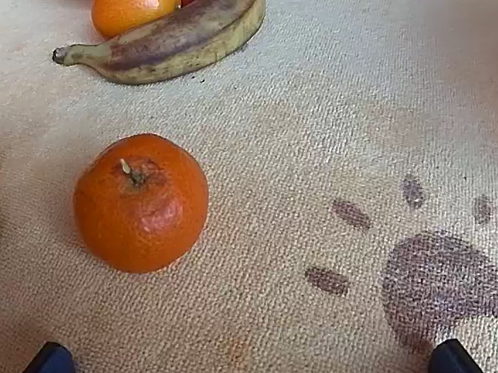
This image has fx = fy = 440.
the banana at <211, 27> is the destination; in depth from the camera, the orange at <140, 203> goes farther
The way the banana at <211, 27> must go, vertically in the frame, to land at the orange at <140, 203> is down.
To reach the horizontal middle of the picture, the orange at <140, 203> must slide right.
